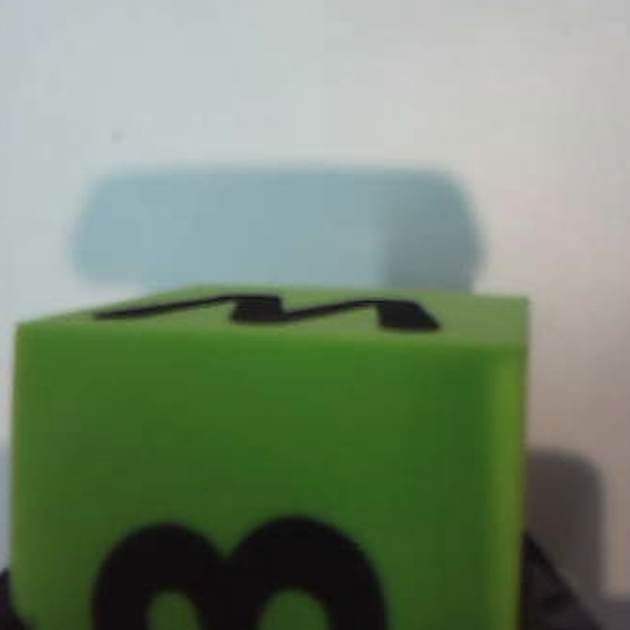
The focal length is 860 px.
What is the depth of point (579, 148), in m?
0.17
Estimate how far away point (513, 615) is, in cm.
8.0
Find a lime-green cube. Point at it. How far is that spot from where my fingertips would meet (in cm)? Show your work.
Where the fingertips would meet: pixel (285, 566), depth: about 9.5 cm
Lime-green cube: pixel (267, 483), depth: about 8.0 cm
Ahead = object depth - fingertip depth = 8.0 - 9.5 = -1.5 cm
Right of the fingertips: about 0.0 cm
Down from the fingertips: about -1.4 cm
Distance = sqrt(ahead^2 + right^2 + down^2) = sqrt((-1.5)^2 + 0.0^2 + (-1.4)^2) = 2.1 cm
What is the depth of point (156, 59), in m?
0.18
